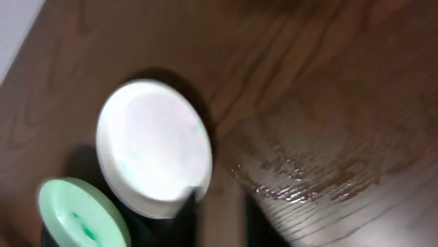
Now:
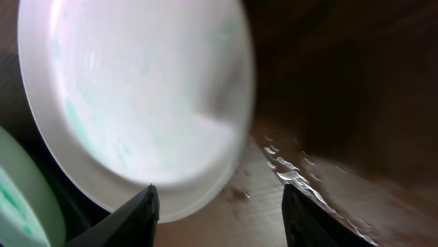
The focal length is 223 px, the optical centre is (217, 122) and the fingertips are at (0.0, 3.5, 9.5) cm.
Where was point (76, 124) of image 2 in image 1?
[125, 172]
